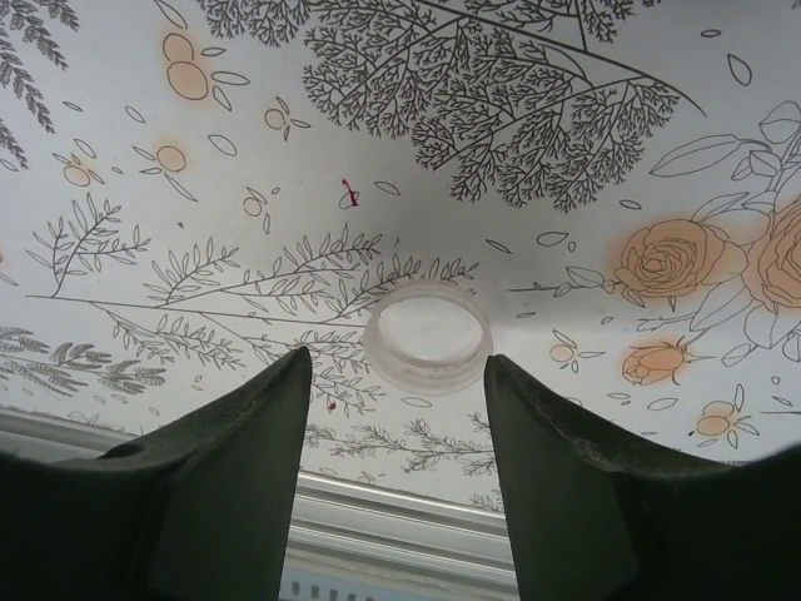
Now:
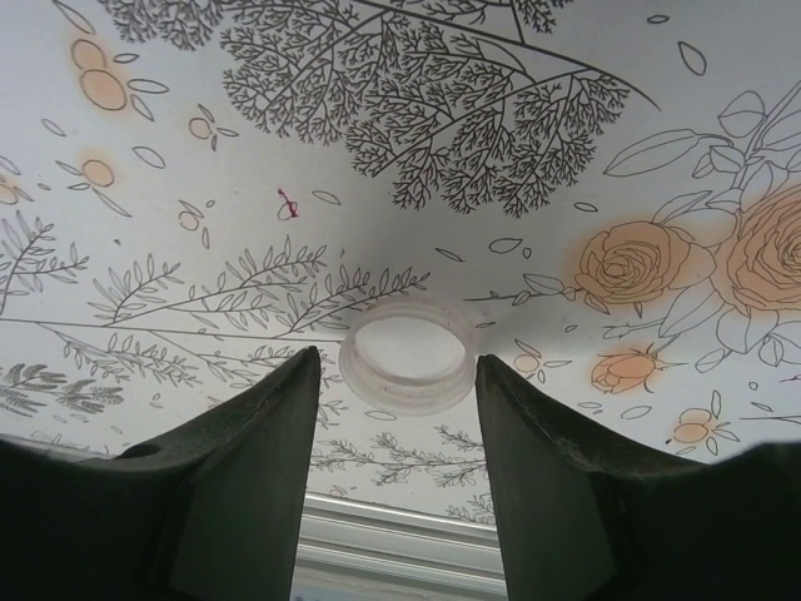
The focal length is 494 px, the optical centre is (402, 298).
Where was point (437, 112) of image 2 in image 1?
[500, 111]
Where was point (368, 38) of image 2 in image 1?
[443, 41]
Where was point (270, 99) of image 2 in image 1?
[345, 94]
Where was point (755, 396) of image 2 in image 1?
[776, 390]
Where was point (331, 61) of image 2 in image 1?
[405, 61]
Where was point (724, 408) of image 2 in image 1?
[746, 402]
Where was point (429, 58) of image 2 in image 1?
[498, 61]
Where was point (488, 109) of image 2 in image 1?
[548, 110]
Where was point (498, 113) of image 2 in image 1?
[557, 114]
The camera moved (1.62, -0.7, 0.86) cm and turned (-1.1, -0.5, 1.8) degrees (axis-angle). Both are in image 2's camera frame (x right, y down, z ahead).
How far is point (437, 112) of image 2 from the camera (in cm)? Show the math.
In image 1: (500, 111)
Lens distortion: small
Without the rotation = (500, 111) rotated by (1.1, 0.5, -1.8) degrees = (499, 97)
Disparity in x = 499 − 437 = 62 px
Pixels from centre = 499 − 402 = 97 px
Depth = (focal length × move right − pixels from centre × move ahead) ÷ disparity = (494 × 1.62 − 97 × 0.86) ÷ 62 = (800.28 − 83.42) ÷ 62 = 716.86 ÷ 62 = 11.6 cm
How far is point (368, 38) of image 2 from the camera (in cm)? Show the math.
In image 1: (443, 41)
Lens distortion: small
Without the rotation = (443, 41) rotated by (1.1, 0.5, -1.8) degrees = (439, 27)
Disparity in x = 439 − 368 = 71 px
Pixels from centre = 439 − 402 = 37 px
Depth = (focal length × move right − pixels from centre × move ahead) ÷ disparity = (494 × 1.62 − 37 × 0.86) ÷ 71 = (800.28 − 31.82) ÷ 71 = 768.46 ÷ 71 = 10.8 cm
